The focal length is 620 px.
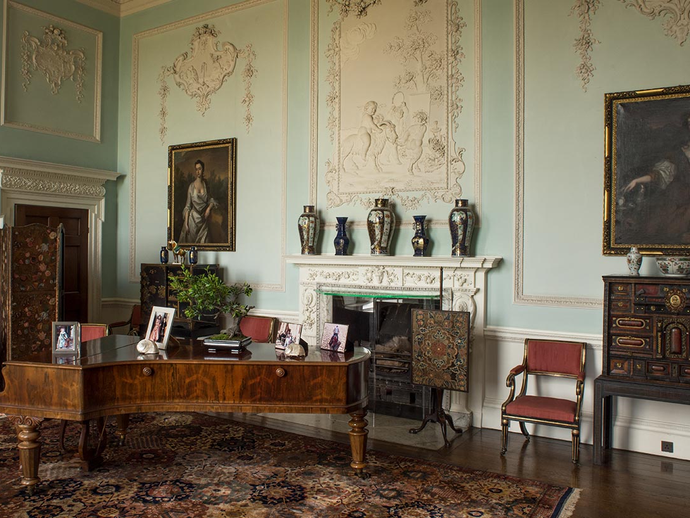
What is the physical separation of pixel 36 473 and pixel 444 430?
3276 millimetres

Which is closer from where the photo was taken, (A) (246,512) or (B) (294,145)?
(A) (246,512)

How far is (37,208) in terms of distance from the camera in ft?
25.0

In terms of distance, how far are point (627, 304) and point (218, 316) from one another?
4511 mm

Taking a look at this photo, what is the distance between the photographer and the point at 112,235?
8.60m

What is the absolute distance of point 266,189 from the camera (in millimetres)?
7500

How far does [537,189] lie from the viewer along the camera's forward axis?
600cm

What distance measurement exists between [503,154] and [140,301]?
15.8ft

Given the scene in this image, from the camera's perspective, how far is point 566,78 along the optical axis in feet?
19.3

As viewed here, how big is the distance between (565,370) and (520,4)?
11.3ft

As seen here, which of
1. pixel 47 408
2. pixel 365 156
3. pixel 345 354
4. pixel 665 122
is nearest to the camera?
pixel 47 408

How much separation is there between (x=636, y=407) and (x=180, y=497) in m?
3.89

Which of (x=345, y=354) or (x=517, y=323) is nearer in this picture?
(x=345, y=354)

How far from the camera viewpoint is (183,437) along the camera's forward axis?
530cm

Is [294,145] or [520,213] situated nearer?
[520,213]

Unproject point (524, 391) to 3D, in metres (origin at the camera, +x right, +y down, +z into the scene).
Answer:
(1.59, 1.18, 5.74)

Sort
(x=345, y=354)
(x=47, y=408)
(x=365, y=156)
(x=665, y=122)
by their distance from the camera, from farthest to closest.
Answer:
(x=365, y=156) → (x=665, y=122) → (x=345, y=354) → (x=47, y=408)

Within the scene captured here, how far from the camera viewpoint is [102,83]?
845cm

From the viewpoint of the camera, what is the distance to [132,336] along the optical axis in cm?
499

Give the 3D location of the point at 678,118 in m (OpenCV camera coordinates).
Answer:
(2.75, -1.17, 5.46)

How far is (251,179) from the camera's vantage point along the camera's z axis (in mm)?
7602

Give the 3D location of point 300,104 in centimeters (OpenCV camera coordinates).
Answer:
(-54, -181, 728)

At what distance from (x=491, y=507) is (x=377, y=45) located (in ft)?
15.7
